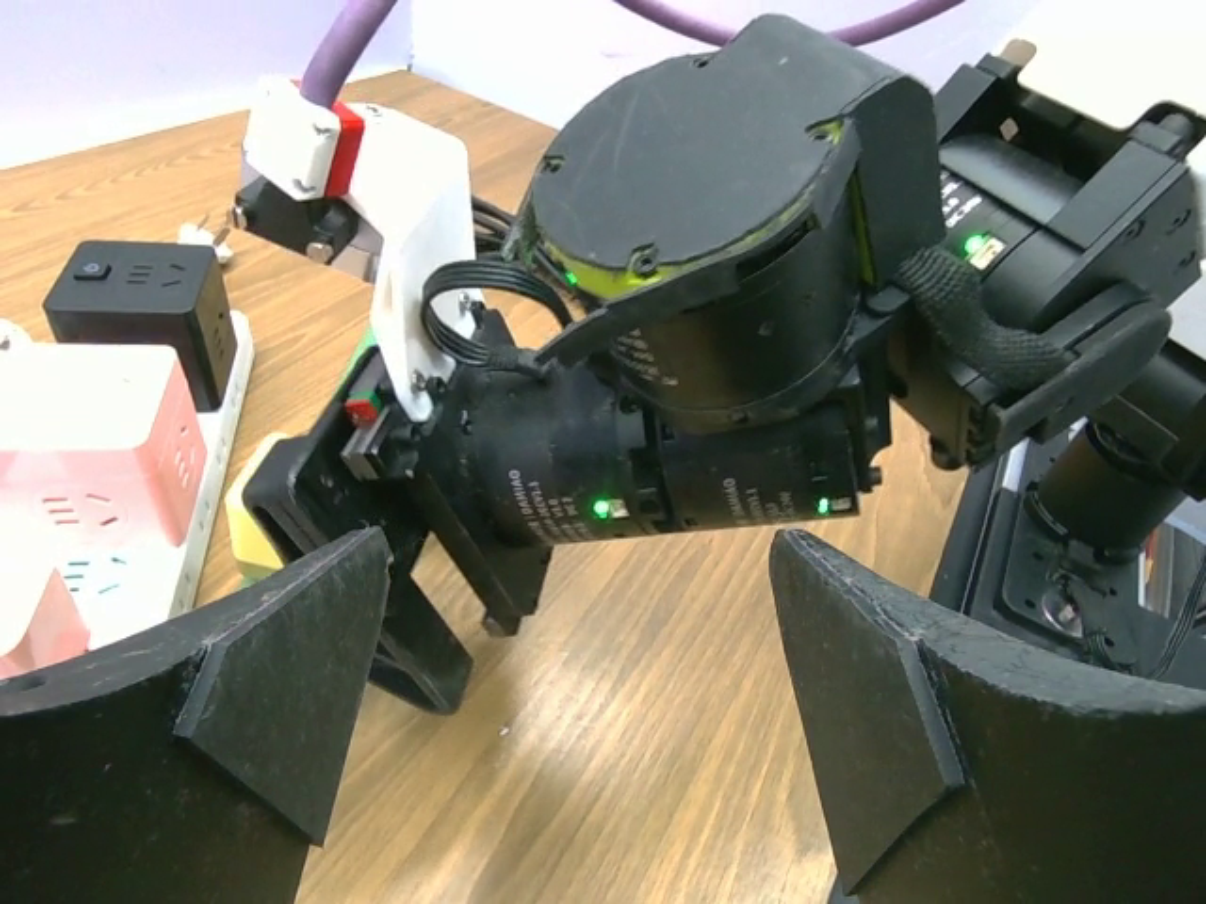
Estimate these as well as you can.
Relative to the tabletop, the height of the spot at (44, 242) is 0 mm.
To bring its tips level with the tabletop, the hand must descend 176 mm.
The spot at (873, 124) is 253 mm above the tabletop.
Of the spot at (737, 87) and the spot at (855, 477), the spot at (855, 477) is lower.
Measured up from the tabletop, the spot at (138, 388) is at 89 mm.
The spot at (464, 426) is 153 mm above the tabletop.
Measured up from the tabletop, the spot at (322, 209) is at 206 mm.
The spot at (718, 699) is 0 mm above the tabletop.
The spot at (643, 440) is 171 mm above the tabletop.
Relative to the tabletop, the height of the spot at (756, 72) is 253 mm.
